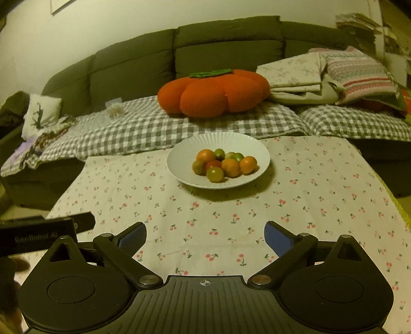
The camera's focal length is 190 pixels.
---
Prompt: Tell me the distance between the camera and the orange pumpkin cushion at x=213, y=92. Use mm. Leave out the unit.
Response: 457

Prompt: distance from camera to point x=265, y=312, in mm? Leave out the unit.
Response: 42

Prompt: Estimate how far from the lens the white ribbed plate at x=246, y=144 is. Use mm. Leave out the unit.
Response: 420

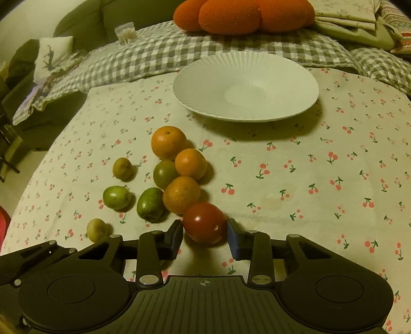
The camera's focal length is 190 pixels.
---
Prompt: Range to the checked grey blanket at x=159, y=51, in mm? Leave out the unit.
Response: 360

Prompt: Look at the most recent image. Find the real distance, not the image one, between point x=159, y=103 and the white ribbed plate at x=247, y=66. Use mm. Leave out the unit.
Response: 164

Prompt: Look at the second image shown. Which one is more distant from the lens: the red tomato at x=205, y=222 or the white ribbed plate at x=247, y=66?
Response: white ribbed plate

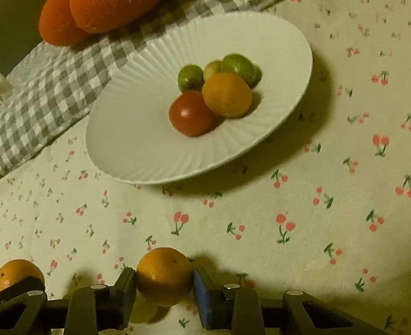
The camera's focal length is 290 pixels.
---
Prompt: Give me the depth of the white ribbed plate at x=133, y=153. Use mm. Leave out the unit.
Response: 232

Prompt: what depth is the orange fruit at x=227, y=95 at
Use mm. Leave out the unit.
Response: 200

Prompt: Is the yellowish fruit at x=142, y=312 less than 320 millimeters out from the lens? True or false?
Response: true

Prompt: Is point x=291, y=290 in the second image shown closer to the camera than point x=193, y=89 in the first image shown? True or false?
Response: true

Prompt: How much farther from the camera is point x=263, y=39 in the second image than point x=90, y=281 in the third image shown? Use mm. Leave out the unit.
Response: 100

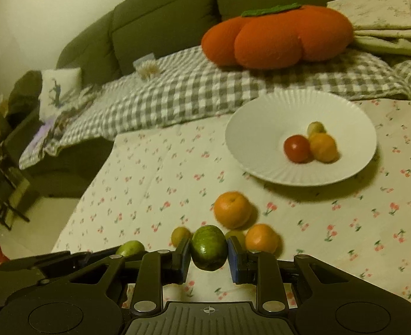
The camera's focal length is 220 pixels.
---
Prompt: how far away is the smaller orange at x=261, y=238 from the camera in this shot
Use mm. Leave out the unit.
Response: 190

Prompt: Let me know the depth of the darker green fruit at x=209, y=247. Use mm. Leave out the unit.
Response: 122

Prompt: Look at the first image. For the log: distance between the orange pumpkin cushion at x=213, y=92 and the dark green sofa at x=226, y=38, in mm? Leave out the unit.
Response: 591

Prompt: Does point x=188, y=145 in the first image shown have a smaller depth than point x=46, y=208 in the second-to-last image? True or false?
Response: false

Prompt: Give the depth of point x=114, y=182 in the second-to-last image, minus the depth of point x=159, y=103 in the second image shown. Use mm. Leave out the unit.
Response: -54

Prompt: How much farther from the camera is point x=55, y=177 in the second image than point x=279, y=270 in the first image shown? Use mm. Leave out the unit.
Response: 203

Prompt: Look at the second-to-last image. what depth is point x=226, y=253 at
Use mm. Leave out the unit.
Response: 174

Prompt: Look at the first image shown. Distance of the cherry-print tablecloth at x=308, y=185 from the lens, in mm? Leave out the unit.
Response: 325

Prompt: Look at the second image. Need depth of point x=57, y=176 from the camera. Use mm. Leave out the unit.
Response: 265

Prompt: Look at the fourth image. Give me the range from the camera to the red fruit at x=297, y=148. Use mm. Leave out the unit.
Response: 252

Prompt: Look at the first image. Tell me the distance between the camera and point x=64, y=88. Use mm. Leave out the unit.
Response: 934

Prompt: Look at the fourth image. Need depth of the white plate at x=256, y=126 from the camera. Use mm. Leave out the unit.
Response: 318

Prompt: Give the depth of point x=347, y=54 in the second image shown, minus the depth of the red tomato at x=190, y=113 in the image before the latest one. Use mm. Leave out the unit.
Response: 43

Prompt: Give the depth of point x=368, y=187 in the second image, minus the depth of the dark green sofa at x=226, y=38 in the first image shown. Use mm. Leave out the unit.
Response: -633

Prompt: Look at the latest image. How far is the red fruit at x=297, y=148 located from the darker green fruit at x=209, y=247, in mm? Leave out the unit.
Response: 184

